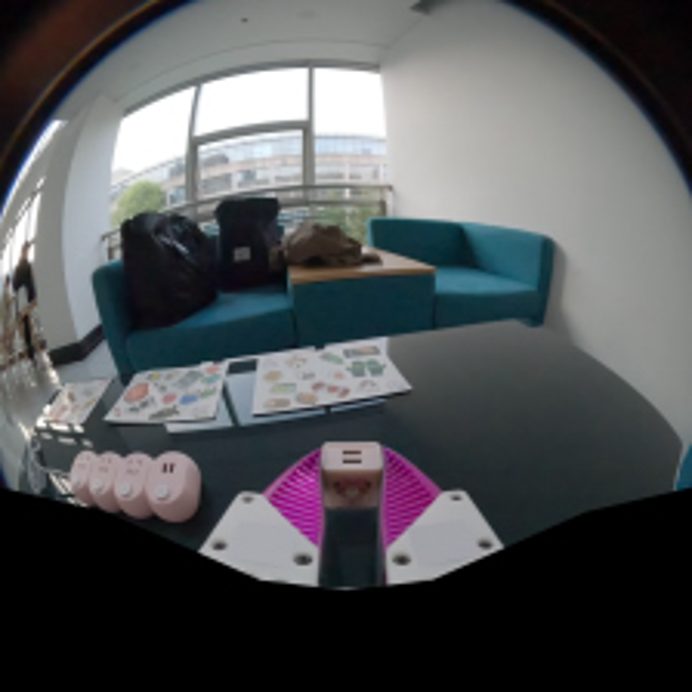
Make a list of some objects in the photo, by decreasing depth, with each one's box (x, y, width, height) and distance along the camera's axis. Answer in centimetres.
teal sofa: [368, 216, 185, 111], 120.2 cm
black backpack: [213, 198, 68, 92], 101.2 cm
brown bag: [281, 222, 80, 44], 78.9 cm
teal sofa: [93, 260, 204, 114], 73.8 cm
black backpack: [120, 213, 96, 114], 67.0 cm
sticker sheet: [253, 340, 158, 74], 39.7 cm
sticker sheet: [105, 361, 124, 62], 34.9 cm

